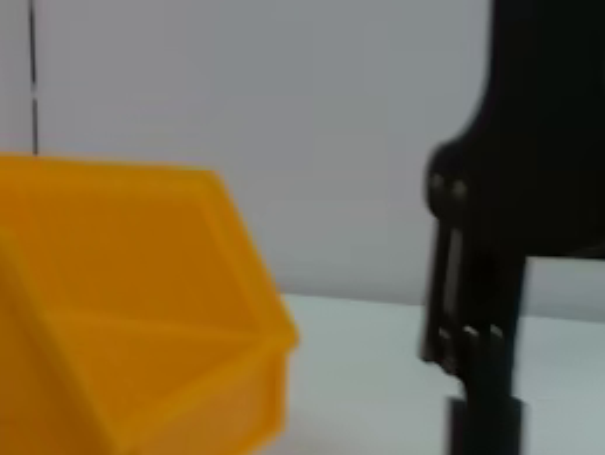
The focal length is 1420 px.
Please estimate how far the spot at pixel (185, 71) lies from the yellow trash can at pixel (106, 351). No need to be exact. 35 cm
Hey, which is nearer the camera, the spot at pixel (307, 145) or the yellow trash can at pixel (106, 351)? the yellow trash can at pixel (106, 351)
From this vantage point, how far off is the spot at pixel (57, 257)? No need to be exact. 54 cm
Depth to the spot at pixel (592, 89), please. No need to be exact. 32 cm
Measure how much further back the spot at pixel (185, 71) is relative to the spot at pixel (202, 407). No need to be exact. 41 cm
In three-dimensional space, how far apart are the spot at pixel (223, 211) and the spot at pixel (57, 257)? No need to be exact. 7 cm
Tell me the distance from the viewpoint to the spot at pixel (101, 264). No need to be exact. 53 cm
What's the range from the camera to the spot at pixel (223, 211)? No need to be exact. 51 cm
